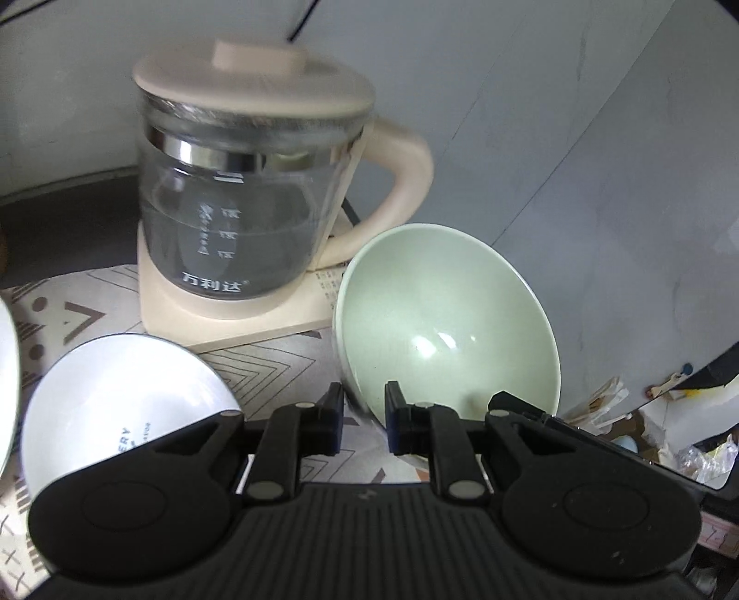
Looking at point (285, 240) and point (634, 311), the camera sits closer to point (285, 240).
Taking depth into account, point (634, 311) and point (203, 74) are 32.1 inches apart.
The distance between the lens and point (114, 358) is 7.7 inches.
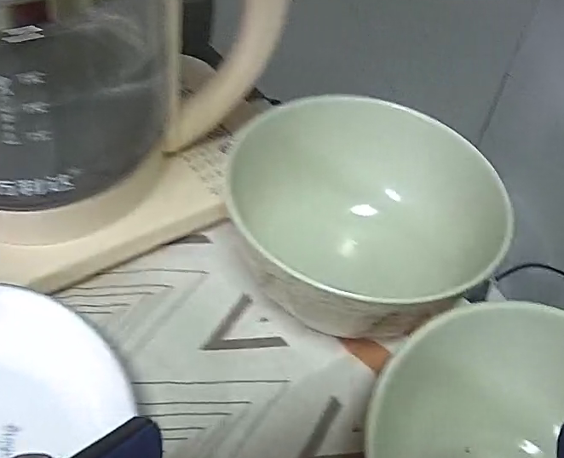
Looking at point (377, 55) and point (348, 387), the camera sits closer to point (348, 387).
Taking depth into account, point (377, 55) and point (44, 397) are 22.0 inches apart.
The distance between the lens and point (388, 327) is 11.8 inches.
